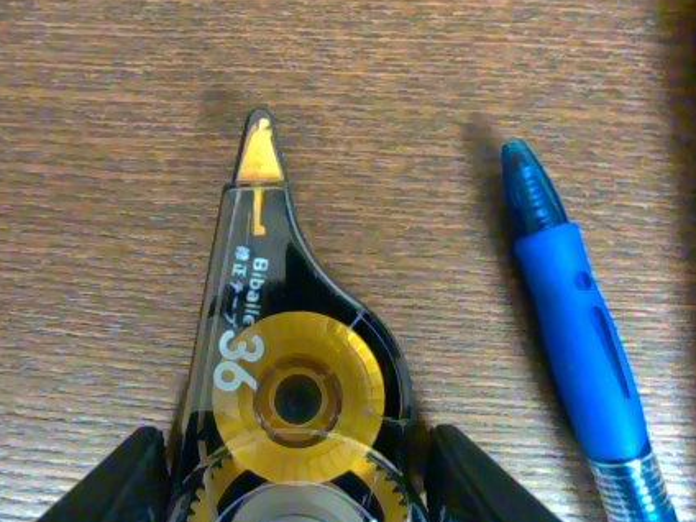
> In this picture, how far from the camera is the point at (x=230, y=222) (centimeters)? Leave out the unit.
8.9
> Does the photo show a blue pen? Return a boolean.
True
> Is the point at (x=82, y=468) nearer than 5 cm to the camera or not? Return a boolean.
False
